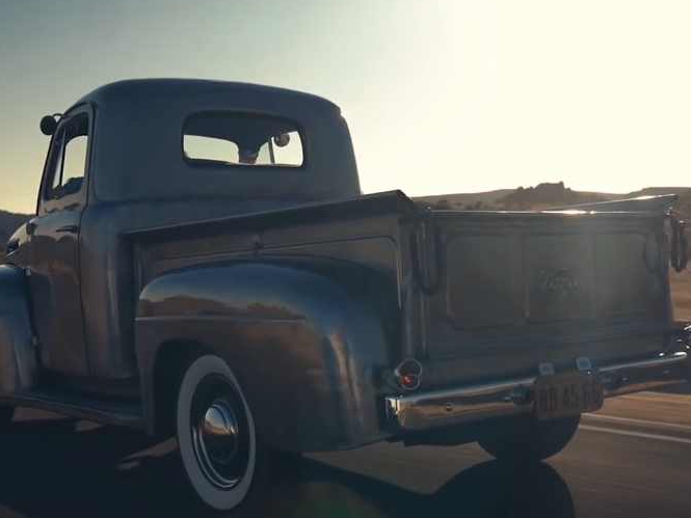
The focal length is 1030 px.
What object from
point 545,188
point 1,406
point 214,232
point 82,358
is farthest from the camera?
point 545,188

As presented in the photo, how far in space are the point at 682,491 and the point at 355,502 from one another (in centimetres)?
178

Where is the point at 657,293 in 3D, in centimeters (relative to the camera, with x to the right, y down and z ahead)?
(174, 19, 583)

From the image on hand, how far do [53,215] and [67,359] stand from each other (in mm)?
1037

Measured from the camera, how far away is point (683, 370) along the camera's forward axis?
5.70 m

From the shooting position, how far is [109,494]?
572 centimetres

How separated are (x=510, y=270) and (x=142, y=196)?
2538 mm

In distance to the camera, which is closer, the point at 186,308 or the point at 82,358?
the point at 186,308

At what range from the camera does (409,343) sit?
4.56 meters

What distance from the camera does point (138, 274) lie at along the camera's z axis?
5934 mm

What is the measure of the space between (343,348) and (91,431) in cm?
408

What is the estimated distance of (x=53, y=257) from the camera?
675 cm

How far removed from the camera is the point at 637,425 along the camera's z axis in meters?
7.70

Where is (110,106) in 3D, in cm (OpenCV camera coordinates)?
(-151, -99, 657)

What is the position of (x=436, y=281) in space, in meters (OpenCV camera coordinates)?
(0.40, 0.10, 4.57)

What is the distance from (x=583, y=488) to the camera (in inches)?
227

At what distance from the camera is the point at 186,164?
6.67 meters

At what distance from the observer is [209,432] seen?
5207 mm

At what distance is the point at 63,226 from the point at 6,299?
0.91m

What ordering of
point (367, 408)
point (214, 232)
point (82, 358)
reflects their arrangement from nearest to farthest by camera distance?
point (367, 408)
point (214, 232)
point (82, 358)

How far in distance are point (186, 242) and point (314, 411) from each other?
1.53m

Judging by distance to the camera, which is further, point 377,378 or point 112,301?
point 112,301

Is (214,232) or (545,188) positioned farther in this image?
(545,188)
